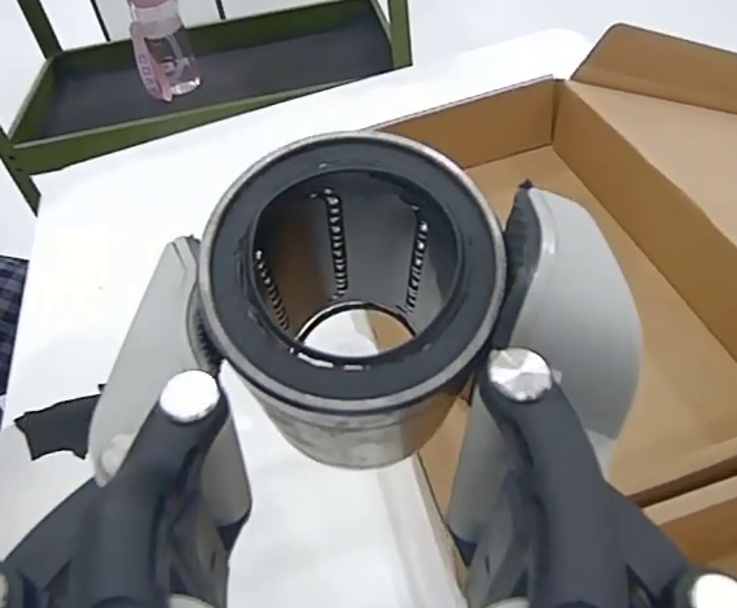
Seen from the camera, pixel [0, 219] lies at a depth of 152.8 cm.
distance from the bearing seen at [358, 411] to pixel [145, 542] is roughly 3.7 cm
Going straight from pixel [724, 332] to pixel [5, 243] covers 154.9 cm.
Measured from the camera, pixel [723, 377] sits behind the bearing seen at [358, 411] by 26.1 cm.
